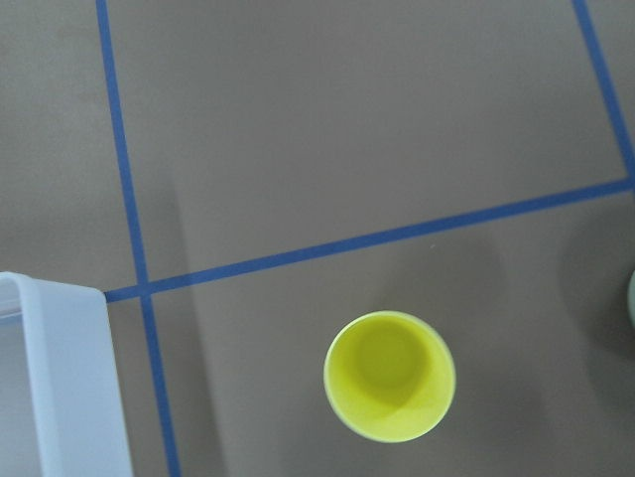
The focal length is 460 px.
How far away from the viewer does the spot at <633, 444> sit? 31.8 centimeters
What's the depth of the spot at <228, 168> in this frame? 37.4 centimeters
camera to the cup @ <389, 376> distance pls 34.0 centimeters
Is the spot at <153, 399> more distant from the camera than 16 centimeters? yes
Let me know the depth of the spot at <89, 187>. 39.2 centimeters
